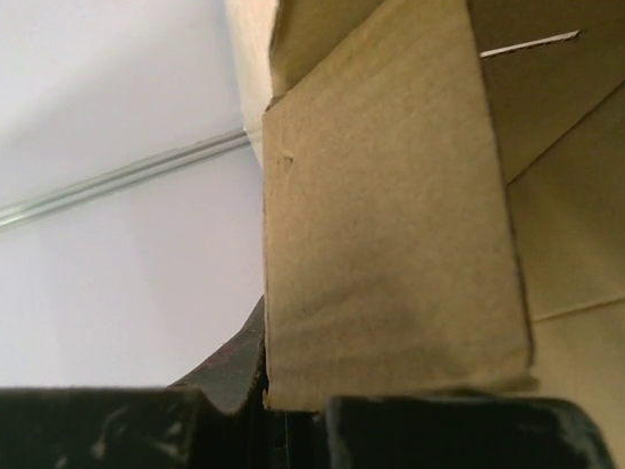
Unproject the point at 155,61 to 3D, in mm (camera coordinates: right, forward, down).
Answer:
(-232, 647, -254)

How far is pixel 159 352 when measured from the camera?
771mm

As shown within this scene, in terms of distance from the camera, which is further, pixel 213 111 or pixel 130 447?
pixel 213 111

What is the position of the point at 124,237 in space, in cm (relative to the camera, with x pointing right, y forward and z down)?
(-36.0, 83.5, 0.7)

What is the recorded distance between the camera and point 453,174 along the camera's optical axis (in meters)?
0.057

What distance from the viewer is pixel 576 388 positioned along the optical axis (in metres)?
0.172

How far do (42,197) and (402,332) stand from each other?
3.050ft

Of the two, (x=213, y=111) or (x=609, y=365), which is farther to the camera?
(x=213, y=111)

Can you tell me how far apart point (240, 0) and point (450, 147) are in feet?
1.736

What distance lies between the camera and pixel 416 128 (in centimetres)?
6.1

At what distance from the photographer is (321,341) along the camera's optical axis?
6.7 cm

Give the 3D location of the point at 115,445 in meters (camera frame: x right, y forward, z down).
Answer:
(-0.014, 0.030, 0.015)

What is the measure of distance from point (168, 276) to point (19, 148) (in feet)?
1.051

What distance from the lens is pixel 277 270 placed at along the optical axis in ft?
0.256

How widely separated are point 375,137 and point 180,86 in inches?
28.47

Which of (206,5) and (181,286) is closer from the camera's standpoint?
(206,5)

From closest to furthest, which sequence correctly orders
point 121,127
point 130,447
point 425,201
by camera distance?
point 130,447 → point 425,201 → point 121,127

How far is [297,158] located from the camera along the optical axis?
0.252 ft

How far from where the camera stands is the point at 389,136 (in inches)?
2.53

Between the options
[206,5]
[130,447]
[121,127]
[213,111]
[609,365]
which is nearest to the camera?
[130,447]

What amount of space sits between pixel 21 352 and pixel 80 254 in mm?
197

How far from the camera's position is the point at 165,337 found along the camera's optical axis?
30.69 inches

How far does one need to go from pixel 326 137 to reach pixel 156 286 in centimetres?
80.0
